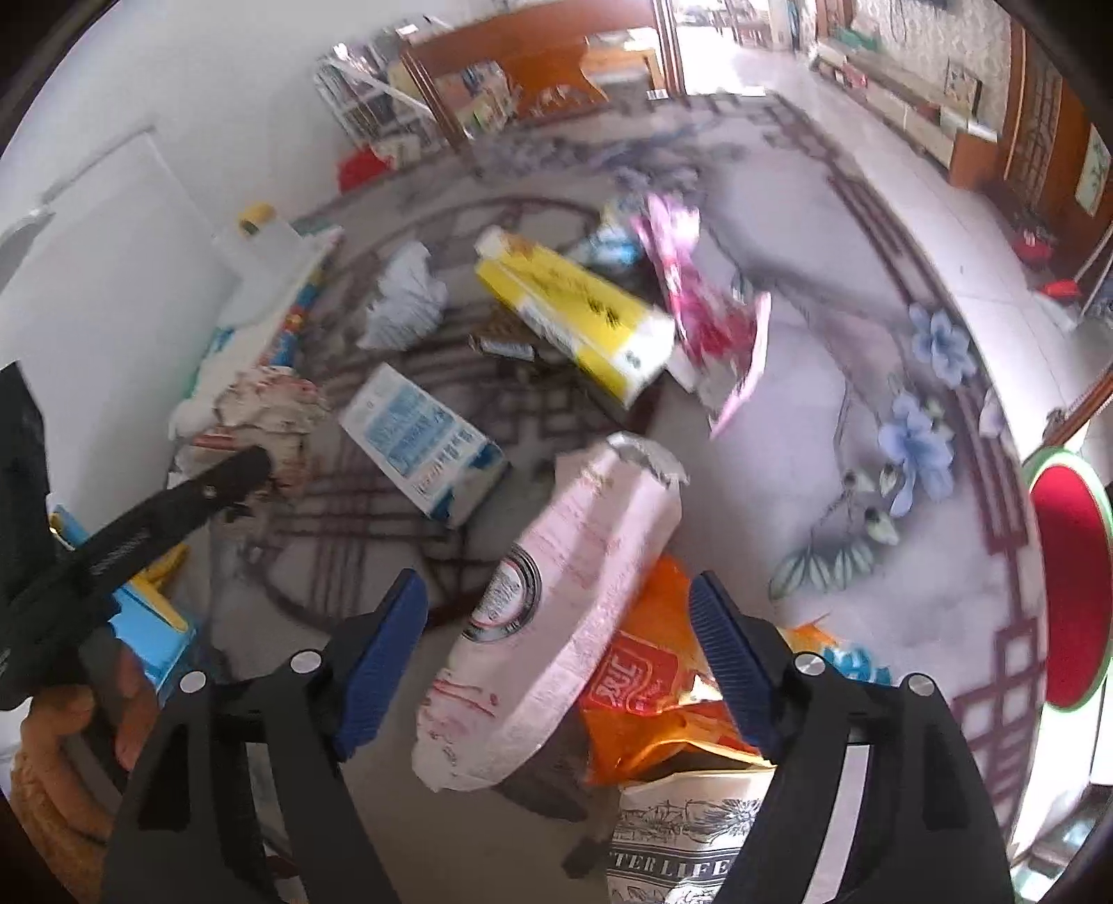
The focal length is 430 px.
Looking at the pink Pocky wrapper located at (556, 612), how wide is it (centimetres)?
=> ~5.3 centimetres
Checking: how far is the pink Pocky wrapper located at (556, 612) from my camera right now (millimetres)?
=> ~160 millimetres
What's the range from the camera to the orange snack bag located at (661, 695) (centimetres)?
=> ~14.0 centimetres
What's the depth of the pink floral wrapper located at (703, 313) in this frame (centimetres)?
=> ~22.0 centimetres
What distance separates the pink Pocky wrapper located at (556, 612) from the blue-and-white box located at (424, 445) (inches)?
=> ~4.7 inches
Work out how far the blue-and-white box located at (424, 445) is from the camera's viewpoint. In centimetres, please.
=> ~22.5 centimetres
